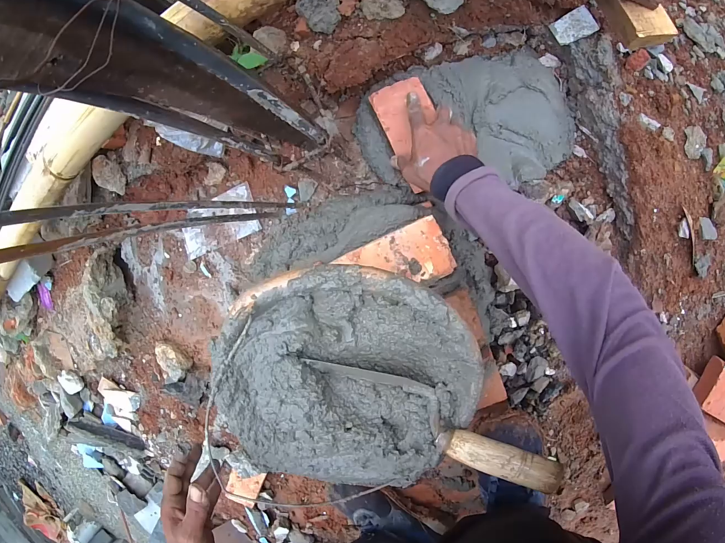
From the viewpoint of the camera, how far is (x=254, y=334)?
305 millimetres

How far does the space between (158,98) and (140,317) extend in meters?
0.71

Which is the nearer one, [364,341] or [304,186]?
[364,341]

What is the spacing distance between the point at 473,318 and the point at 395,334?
176 millimetres

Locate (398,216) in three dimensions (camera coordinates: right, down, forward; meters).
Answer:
(0.048, -0.073, 0.447)

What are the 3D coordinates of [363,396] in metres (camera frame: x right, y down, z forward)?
(0.001, 0.129, 0.337)

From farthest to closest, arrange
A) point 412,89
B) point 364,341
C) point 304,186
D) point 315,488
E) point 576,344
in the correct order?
point 315,488 > point 304,186 > point 412,89 > point 364,341 > point 576,344

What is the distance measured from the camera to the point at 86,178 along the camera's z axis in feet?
1.45

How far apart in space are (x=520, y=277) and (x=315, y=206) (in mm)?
358

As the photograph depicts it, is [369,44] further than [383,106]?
No

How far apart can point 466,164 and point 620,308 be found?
23.5 cm

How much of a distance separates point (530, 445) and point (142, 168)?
0.76 metres

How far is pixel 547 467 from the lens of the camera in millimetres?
232

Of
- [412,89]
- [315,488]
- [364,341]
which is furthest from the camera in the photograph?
[315,488]

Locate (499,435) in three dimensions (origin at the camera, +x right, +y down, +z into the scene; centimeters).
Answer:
(19.1, 22.3, 40.4)

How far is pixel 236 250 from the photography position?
60.8 centimetres

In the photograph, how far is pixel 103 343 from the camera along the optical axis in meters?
0.59

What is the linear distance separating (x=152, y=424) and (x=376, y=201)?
2.601 ft

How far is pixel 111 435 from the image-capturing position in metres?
0.69

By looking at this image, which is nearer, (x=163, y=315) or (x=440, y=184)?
(x=440, y=184)

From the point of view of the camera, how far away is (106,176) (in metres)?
0.46

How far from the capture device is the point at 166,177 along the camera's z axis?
1.805 ft

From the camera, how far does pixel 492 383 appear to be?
44.1 cm
